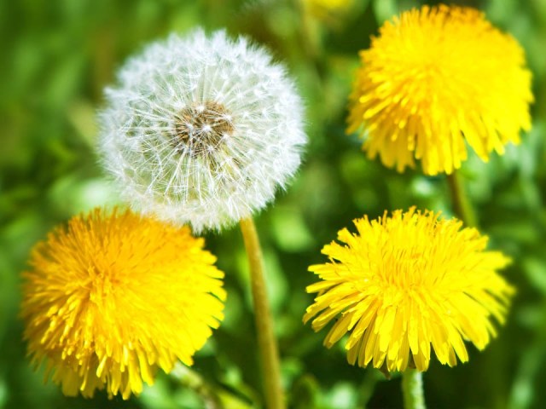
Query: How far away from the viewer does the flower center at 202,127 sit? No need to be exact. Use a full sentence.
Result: In camera coordinates, the flower center at 202,127 has a depth of 22cm.
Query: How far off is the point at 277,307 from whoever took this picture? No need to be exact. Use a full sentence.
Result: The distance between the lens and the point at 277,307 is 29cm.
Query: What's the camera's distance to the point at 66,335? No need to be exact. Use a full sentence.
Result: The point at 66,335 appears at a camera distance of 22cm.
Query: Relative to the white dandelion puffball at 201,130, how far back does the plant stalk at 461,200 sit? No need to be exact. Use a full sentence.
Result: Compared with the white dandelion puffball at 201,130, the plant stalk at 461,200 is farther from the lens by 3cm.
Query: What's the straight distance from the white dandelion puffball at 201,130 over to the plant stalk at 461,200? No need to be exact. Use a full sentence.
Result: The real-world distance between the white dandelion puffball at 201,130 and the plant stalk at 461,200 is approximately 7cm.
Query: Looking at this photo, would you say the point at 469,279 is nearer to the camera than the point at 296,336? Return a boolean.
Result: True
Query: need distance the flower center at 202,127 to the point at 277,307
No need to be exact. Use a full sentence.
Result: The estimated distance from the point at 277,307 to the flower center at 202,127 is 8cm.
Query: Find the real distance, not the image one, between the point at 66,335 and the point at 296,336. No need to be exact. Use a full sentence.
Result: The distance separating the point at 66,335 and the point at 296,336 is roughly 8cm.
